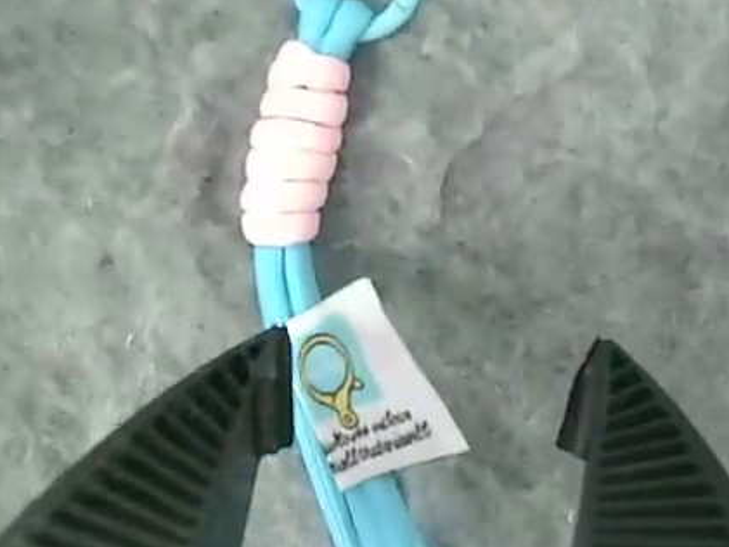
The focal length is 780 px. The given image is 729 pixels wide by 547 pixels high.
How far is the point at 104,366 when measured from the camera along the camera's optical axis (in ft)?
0.494

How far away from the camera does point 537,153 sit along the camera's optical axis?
0.144 meters

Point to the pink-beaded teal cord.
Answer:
[295, 148]

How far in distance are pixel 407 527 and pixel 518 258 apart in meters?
0.055

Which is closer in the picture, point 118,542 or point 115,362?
point 118,542

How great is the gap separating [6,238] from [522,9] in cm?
10.4

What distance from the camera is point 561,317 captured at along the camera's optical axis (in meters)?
0.151

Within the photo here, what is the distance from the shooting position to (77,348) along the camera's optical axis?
150 millimetres

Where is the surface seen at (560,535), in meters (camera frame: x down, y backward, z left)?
(0.052, -0.160, -0.039)

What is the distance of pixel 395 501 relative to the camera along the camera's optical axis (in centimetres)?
14.9

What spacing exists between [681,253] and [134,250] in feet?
0.339

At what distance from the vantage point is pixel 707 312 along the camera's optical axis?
15.1cm

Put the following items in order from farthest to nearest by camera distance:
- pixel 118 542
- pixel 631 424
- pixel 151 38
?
pixel 151 38, pixel 631 424, pixel 118 542

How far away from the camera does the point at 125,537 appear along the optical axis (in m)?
0.088

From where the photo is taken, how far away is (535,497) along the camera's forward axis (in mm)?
158

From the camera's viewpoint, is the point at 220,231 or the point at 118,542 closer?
the point at 118,542

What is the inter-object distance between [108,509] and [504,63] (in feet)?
0.325

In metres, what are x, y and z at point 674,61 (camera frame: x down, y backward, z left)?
(-0.039, -0.142, -0.057)
